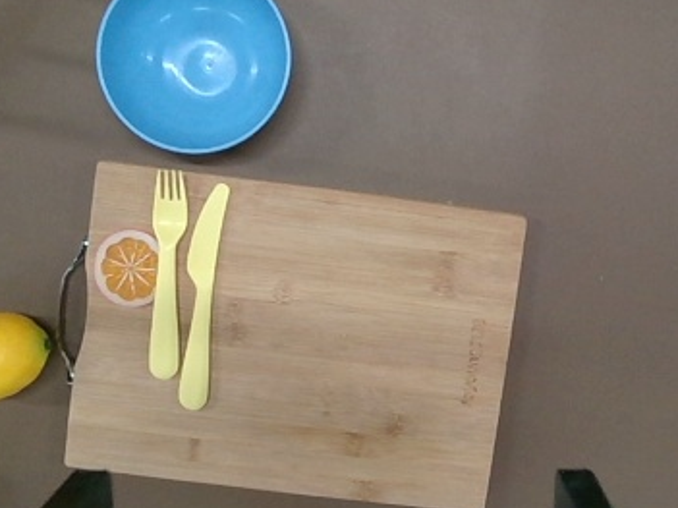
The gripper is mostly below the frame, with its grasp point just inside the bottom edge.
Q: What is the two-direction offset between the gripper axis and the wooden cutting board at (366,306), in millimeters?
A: 3 left, 53 down
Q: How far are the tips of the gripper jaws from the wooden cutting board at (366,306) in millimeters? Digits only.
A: 413
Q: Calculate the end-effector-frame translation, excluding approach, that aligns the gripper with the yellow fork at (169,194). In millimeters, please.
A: 151 left, 34 up
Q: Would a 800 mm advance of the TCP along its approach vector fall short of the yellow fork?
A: Nope.
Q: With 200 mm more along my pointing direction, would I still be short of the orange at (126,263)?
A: Yep.
